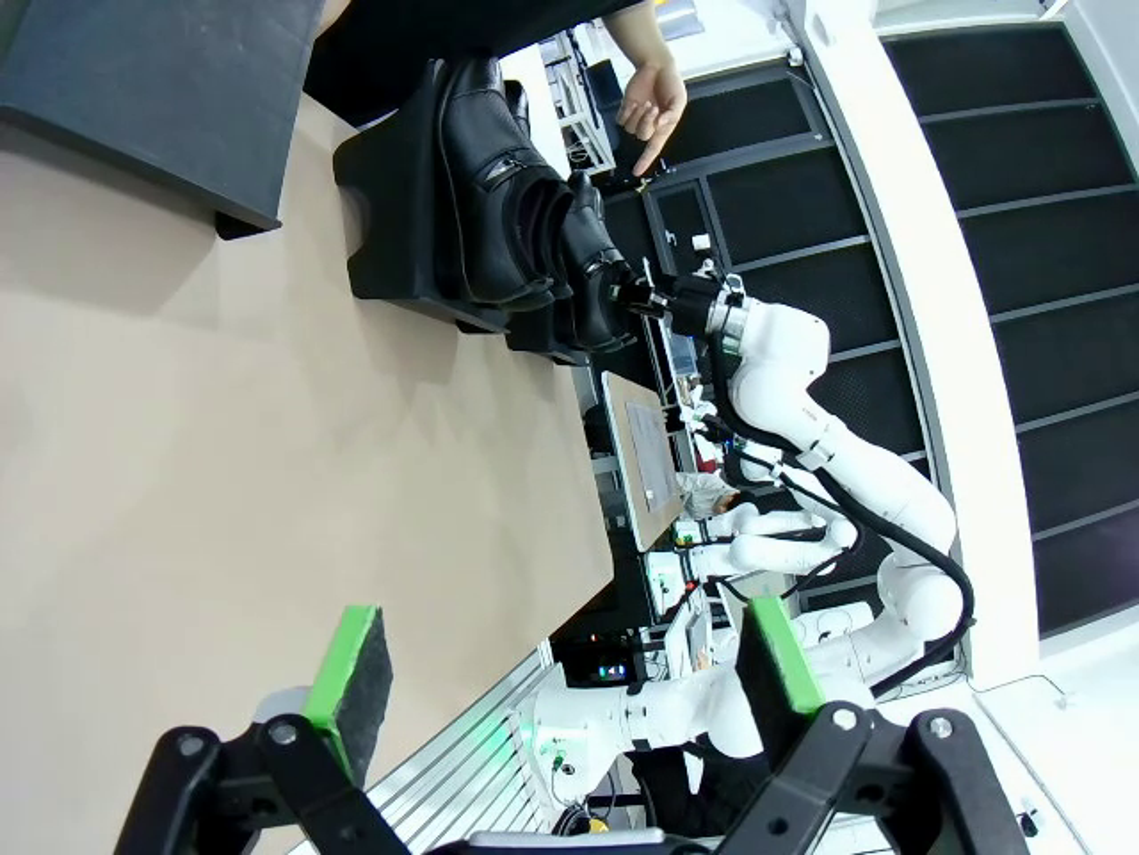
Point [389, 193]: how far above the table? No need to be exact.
Its height is 0.06 m.
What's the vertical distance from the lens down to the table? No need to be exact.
It's 0.30 m up.
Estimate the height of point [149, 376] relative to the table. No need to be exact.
It's 0.00 m up.
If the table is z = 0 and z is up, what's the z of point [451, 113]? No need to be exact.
Its height is 0.12 m.
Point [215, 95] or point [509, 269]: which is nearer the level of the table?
It's point [215, 95].
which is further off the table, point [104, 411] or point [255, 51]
Point [255, 51] is higher.
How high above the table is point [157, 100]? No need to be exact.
Its height is 0.07 m.
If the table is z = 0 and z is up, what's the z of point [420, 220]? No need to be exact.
Its height is 0.08 m.
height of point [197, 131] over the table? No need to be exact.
It's 0.07 m up.
